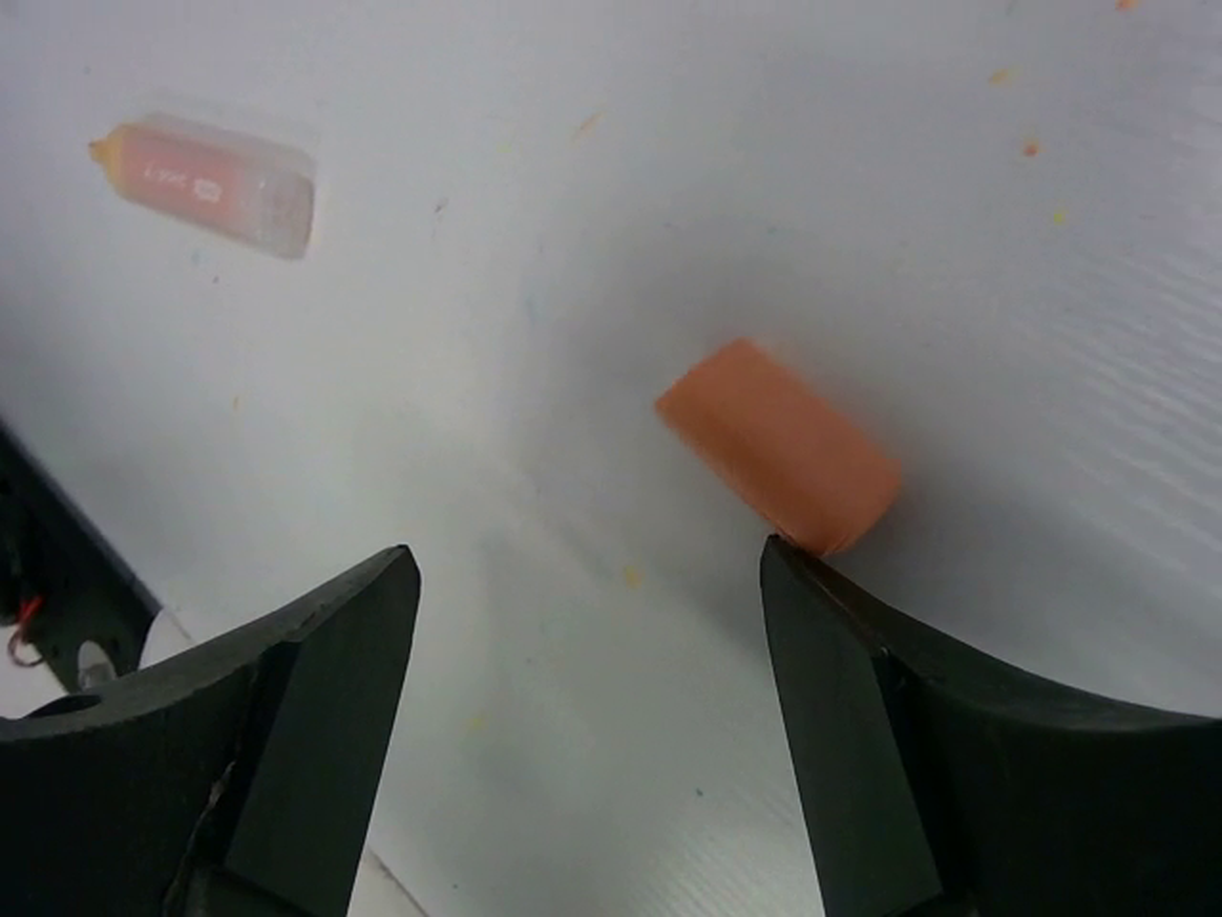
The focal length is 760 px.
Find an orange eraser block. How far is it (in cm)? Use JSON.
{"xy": [779, 446], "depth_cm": 13.8}
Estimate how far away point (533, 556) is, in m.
0.187
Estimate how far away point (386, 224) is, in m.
0.194
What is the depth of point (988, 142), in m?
0.122
